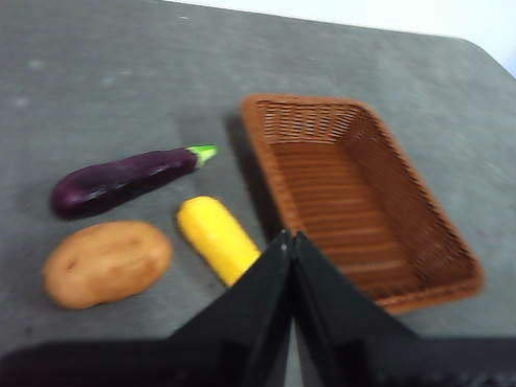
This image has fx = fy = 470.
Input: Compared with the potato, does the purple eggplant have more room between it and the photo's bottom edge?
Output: Yes
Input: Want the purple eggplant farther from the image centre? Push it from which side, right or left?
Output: Right
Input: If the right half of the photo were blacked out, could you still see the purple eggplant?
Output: Yes
